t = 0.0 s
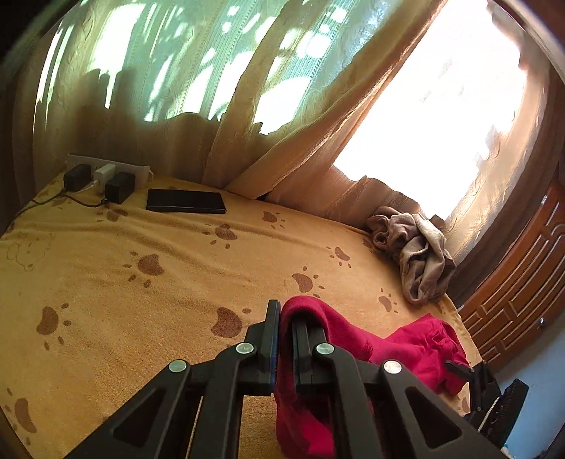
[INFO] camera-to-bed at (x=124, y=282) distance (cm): 22.9
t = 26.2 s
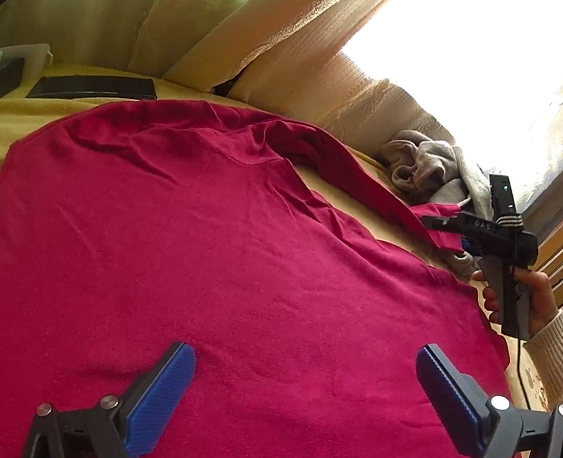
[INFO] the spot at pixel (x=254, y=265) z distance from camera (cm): 16.1
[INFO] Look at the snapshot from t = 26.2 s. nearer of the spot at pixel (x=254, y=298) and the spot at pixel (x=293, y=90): spot at pixel (x=254, y=298)
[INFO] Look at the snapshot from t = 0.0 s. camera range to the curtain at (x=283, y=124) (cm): 40.8
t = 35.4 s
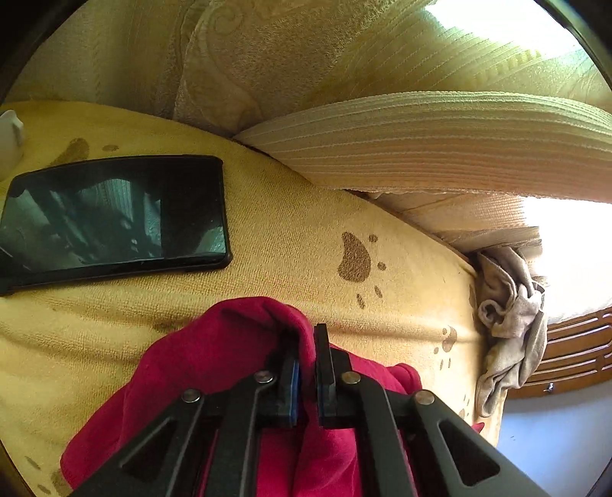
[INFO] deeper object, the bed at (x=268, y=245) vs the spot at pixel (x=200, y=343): bed at (x=268, y=245)
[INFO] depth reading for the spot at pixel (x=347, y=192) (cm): 20.8
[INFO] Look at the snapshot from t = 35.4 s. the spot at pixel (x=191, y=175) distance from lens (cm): 12.6
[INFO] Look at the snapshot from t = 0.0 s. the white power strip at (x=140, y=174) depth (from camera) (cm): 35.9
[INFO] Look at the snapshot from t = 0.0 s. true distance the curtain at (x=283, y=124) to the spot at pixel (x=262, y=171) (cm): 11.4
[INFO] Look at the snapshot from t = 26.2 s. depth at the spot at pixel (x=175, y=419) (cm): 8.3
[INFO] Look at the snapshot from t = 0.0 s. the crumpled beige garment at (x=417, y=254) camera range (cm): 47.0
